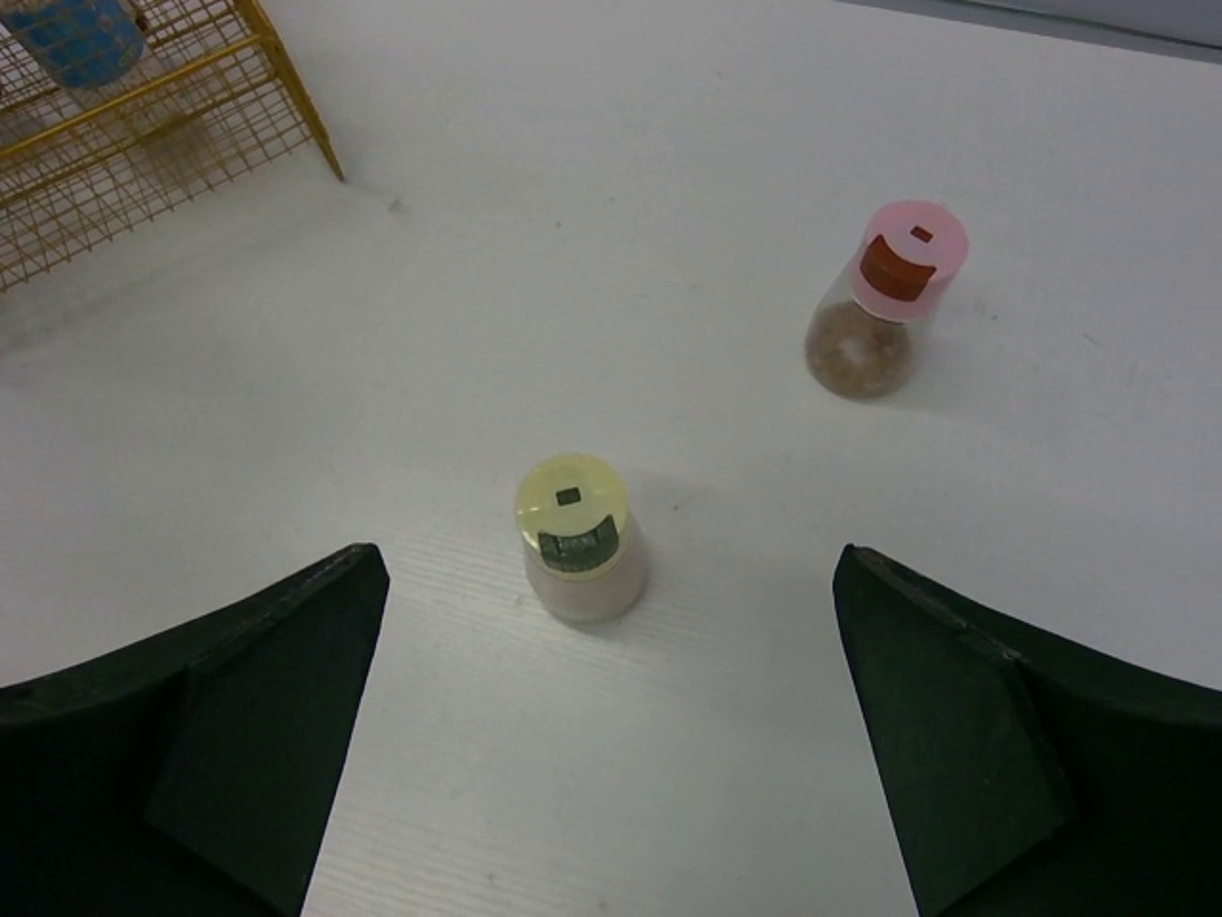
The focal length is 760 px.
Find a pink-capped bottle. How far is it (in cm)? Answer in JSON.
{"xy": [871, 323], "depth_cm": 37.0}
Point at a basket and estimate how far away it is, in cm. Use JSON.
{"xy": [163, 148], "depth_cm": 51.6}
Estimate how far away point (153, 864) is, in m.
0.08
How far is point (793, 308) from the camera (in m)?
0.45
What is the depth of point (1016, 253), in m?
0.46
